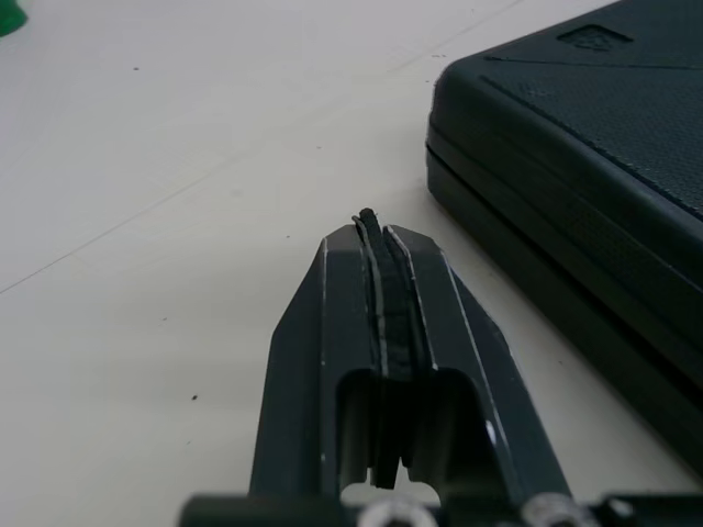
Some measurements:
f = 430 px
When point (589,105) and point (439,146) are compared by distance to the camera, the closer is point (589,105).
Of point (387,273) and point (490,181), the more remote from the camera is point (490,181).
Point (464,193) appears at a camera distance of 156 mm.
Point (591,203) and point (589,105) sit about 32 mm from each other.
